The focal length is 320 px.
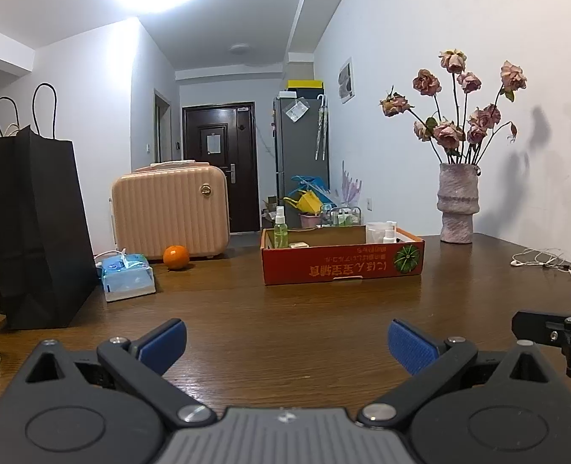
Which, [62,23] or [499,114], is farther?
[62,23]

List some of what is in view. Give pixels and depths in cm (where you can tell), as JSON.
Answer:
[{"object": "red cardboard tray", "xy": [342, 263], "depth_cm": 59.4}, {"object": "black paper bag", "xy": [37, 231], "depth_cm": 37.5}, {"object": "white bottle", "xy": [390, 234]}, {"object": "blue tissue pack", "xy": [128, 276], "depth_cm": 53.5}, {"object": "pink case", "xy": [171, 212], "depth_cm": 75.9}, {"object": "small flat box", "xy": [300, 245]}]

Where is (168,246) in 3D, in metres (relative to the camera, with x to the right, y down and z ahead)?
(-0.299, 0.036, 0.773)

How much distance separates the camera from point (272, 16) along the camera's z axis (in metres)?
2.915

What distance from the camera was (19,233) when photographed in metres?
0.363

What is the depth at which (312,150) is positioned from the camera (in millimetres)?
3344

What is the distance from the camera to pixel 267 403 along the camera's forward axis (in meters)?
0.270

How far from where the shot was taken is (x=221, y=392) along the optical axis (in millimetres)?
288

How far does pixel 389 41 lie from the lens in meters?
1.577

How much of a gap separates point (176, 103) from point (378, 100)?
146.26 inches

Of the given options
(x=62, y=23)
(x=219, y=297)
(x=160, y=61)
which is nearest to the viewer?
(x=219, y=297)

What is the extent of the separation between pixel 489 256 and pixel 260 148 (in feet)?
15.105

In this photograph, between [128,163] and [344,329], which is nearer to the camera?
[344,329]

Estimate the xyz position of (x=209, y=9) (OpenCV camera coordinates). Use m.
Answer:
(-0.787, -2.298, 2.607)

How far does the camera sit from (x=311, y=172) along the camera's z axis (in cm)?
338.5

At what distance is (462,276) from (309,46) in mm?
3741

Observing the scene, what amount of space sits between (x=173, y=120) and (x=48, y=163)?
4.480 m

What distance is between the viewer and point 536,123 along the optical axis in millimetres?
672
